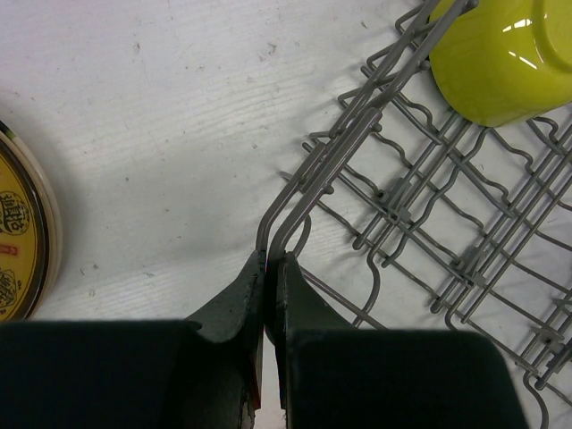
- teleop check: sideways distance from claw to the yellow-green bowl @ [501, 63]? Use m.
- 0.120 meters to the right
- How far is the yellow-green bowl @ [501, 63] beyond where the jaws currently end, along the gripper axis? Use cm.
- 10.0 centimeters
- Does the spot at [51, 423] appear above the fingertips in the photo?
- no
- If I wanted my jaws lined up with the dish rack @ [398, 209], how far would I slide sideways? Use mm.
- 81 millimeters to the right
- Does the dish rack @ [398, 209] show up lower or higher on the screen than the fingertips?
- higher
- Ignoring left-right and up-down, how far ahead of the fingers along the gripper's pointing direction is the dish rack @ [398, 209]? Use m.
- 0.081 meters
